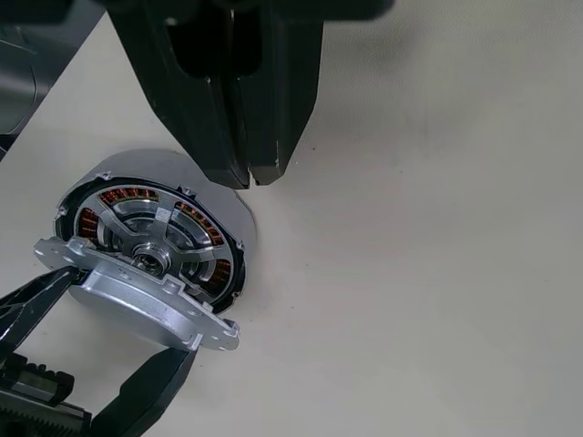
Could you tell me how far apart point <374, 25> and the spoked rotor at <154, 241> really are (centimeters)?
It's about 12.0 centimeters.
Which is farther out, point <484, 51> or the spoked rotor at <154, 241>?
Looks like the spoked rotor at <154, 241>.
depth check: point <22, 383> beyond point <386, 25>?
Yes
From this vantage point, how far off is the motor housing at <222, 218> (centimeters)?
Roughly 15.2 centimeters.
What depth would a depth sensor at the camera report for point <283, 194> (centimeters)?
Around 16.3 centimeters.
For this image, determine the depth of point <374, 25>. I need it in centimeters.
The camera is 11.6 centimeters from point <374, 25>.
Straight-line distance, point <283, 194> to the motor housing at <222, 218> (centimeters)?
Straight line: 3.0 centimeters.
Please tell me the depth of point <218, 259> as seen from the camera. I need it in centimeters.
16.2 centimeters, roughly.
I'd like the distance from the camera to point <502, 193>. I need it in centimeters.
I'd say 13.9 centimeters.
